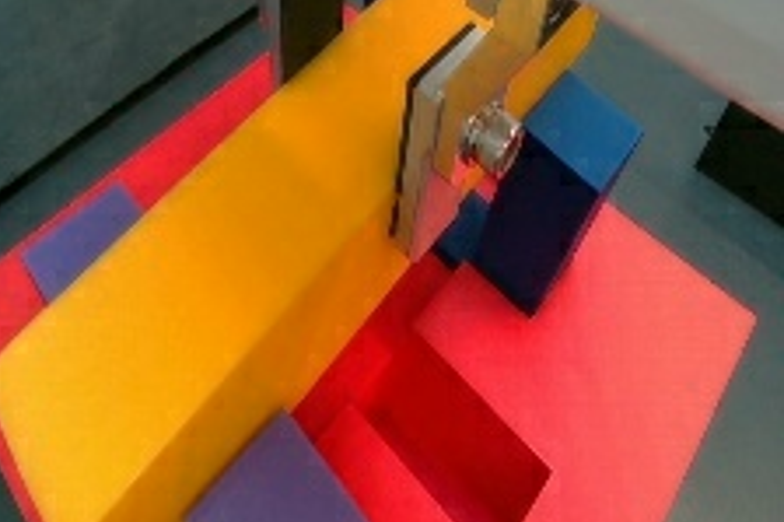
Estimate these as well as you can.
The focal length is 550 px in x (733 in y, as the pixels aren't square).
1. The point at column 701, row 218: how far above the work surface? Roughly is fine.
0 cm
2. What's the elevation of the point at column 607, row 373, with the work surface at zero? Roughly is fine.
5 cm
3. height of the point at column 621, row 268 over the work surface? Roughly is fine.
5 cm
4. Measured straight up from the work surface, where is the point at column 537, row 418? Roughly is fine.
5 cm
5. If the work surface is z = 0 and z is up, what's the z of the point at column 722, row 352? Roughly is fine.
5 cm
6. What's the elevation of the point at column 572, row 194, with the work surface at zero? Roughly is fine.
10 cm
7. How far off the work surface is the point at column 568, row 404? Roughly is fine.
5 cm
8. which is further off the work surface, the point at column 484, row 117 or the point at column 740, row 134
the point at column 484, row 117
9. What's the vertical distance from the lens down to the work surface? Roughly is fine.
23 cm
